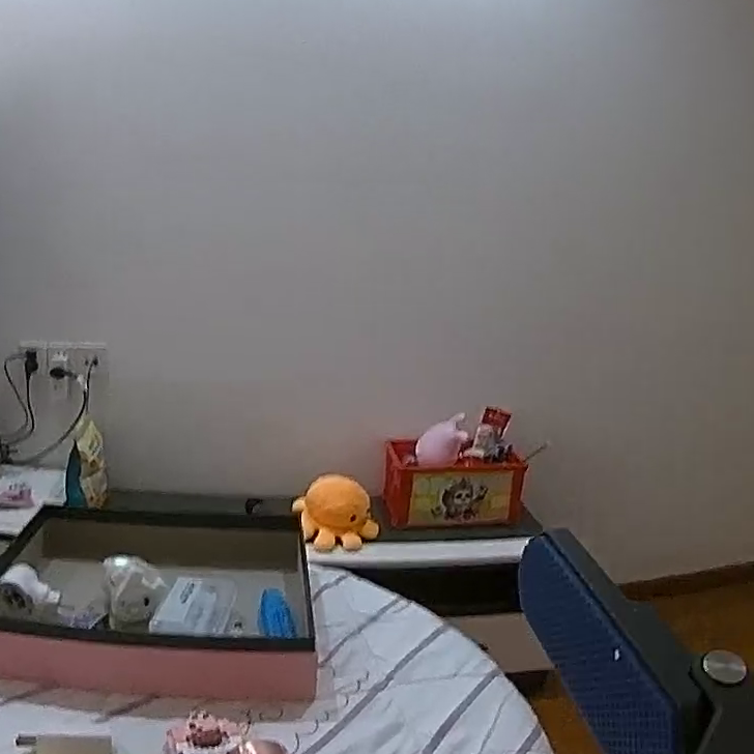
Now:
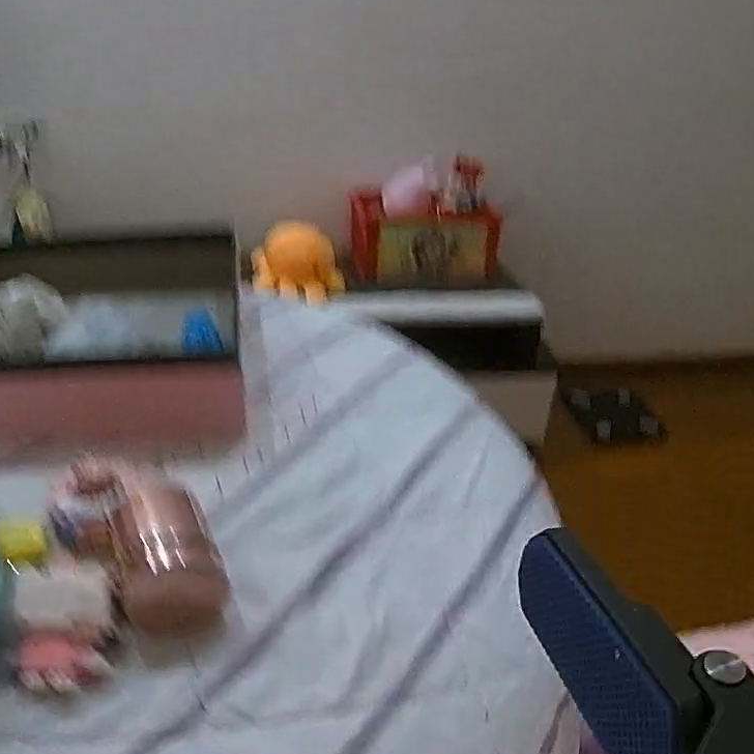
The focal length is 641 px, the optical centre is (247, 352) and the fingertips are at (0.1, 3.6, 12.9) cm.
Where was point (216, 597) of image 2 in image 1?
out of view
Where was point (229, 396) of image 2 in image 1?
[305, 670]
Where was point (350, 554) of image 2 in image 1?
out of view
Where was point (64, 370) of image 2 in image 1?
[173, 642]
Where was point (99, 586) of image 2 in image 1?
out of view
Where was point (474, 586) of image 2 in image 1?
out of view
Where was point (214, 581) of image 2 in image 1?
out of view
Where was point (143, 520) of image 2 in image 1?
out of view
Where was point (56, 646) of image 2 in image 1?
out of view
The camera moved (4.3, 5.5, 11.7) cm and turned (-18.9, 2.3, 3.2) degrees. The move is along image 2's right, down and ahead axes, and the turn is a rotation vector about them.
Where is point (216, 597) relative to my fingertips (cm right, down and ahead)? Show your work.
In image 1: out of view, so can't triangulate
Estimated depth ≈ 24.4 cm
Right of the camera ≈ -1.2 cm
Down from the camera ≈ 9.8 cm
From the fingertips = (right, down, depth) − fingertips = (-1.2, 9.8, 24.4) − (0.1, 3.6, 12.9) = (-1.3, 6.2, 11.5) cm
Between the fingers? no
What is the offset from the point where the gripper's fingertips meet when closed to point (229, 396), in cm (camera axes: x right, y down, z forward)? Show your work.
In image 1: (305, 670)
Lens distortion: too large to triangulate
Estimated depth ≈ 35.6 cm
Right of the camera = (x − centre x) × depth / focal length = (229 − 247) × 35.6 / 641 = -1.0 cm
Down from the camera = (y − centre y) × depth / focal length = (396 − 352) × 35.6 / 641 = 2.4 cm
From the fingertips = (right, down, depth) − fingertips = (-1.0, 2.4, 35.6) − (0.1, 3.6, 12.9) = (-1.1, -1.2, 22.7) cm
Between the fingers? no
